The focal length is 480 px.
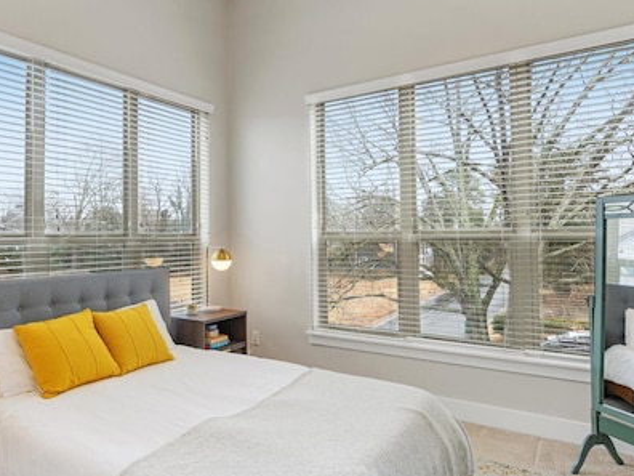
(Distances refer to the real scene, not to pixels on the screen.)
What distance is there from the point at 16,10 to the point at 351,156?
8.50 ft

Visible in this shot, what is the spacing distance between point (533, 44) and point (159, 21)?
110 inches

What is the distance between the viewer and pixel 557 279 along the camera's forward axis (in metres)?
3.32

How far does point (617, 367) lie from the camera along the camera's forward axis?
112 inches

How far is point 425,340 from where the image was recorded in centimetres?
371

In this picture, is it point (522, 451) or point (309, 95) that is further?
point (309, 95)

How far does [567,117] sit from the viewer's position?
328cm

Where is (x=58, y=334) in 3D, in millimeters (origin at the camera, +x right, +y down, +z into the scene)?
(-1410, 524, 2423)

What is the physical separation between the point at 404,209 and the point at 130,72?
237 cm

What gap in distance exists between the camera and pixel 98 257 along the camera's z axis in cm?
329

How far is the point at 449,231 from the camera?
3612mm

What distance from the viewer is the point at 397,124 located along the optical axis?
3.79 meters

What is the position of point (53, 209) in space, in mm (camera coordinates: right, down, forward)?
(-1772, -195, 2995)

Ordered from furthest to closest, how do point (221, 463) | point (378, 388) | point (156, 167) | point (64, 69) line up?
point (156, 167) > point (64, 69) > point (378, 388) > point (221, 463)

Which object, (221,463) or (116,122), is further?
(116,122)

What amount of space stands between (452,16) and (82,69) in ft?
8.72

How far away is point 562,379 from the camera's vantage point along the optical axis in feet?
10.8

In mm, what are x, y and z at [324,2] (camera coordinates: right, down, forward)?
(37, -1970, 4072)

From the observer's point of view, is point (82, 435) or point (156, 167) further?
point (156, 167)

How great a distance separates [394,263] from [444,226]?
46 cm

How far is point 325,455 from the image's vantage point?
1695 millimetres

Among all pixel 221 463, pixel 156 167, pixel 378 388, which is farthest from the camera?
pixel 156 167

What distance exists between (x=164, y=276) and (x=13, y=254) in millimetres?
1106
